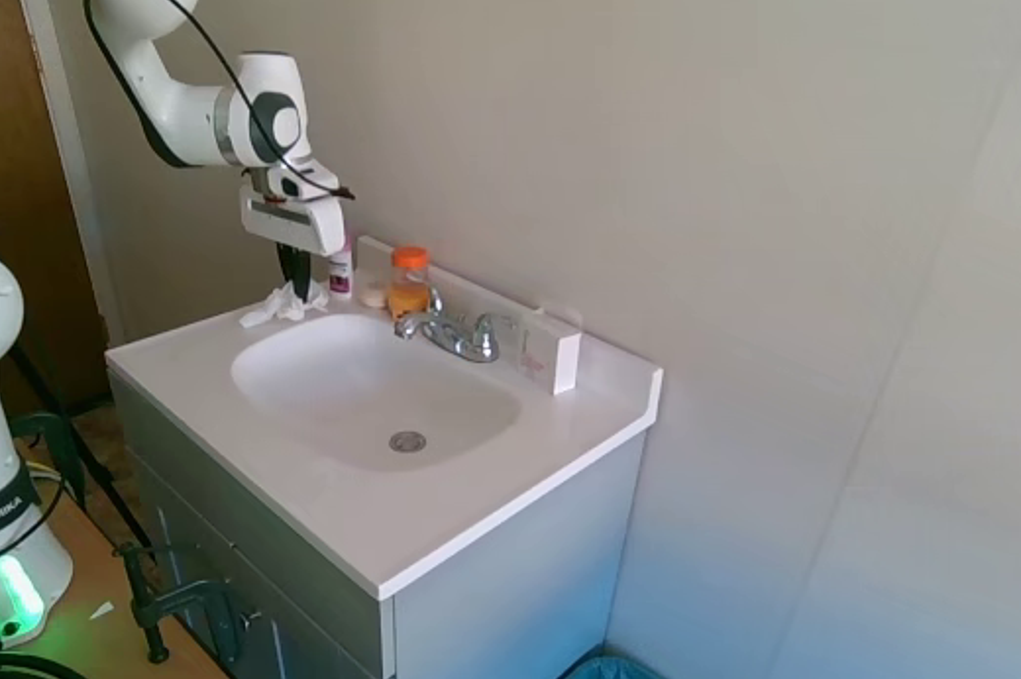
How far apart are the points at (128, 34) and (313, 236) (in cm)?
33.9
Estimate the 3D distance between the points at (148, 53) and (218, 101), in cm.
8.8
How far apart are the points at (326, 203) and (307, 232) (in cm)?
5.2
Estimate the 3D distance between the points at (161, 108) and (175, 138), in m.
0.035
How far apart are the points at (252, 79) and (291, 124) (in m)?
0.067
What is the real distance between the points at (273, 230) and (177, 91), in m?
0.232
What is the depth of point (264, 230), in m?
1.140
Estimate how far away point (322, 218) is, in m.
1.042
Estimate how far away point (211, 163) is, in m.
0.973
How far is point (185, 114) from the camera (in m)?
0.932
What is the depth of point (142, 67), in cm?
86.5
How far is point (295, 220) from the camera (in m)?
1.078
